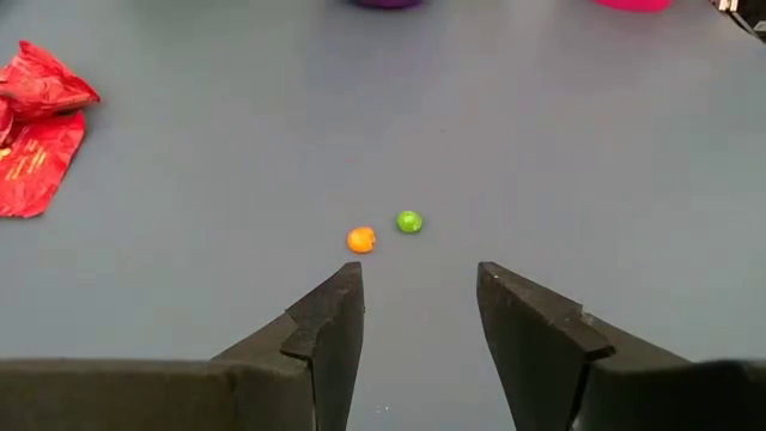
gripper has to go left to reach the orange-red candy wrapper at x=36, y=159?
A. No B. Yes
B

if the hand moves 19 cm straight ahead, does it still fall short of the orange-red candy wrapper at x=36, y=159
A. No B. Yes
A

